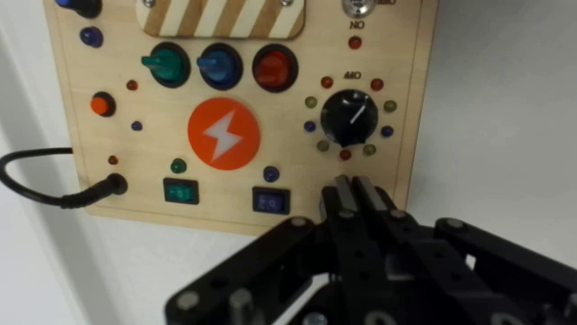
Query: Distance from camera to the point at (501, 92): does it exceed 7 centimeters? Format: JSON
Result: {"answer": true}
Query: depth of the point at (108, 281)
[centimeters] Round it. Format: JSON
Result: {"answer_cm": 26}
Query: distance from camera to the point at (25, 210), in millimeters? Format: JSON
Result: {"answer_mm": 230}
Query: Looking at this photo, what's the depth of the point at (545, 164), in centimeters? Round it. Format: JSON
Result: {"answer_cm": 17}
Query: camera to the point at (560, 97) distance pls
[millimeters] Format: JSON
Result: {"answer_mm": 157}
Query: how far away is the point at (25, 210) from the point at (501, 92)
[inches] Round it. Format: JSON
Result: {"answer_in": 12}
